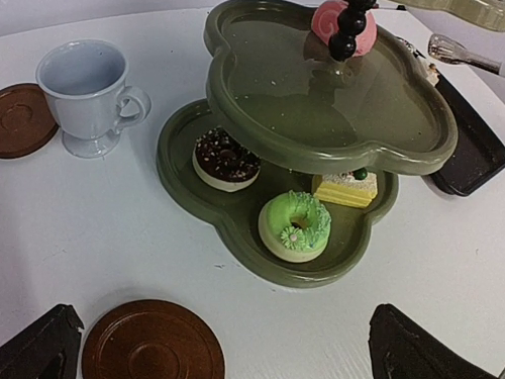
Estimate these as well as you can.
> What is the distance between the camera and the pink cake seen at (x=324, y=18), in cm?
about 30.0cm
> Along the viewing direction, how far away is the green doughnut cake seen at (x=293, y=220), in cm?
about 31.4cm
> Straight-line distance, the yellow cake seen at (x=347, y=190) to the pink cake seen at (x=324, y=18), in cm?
about 17.2cm
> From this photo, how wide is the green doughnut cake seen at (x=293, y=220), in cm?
about 6.7cm
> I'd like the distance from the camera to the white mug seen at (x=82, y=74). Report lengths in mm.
about 318mm
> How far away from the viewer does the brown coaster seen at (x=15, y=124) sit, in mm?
about 339mm
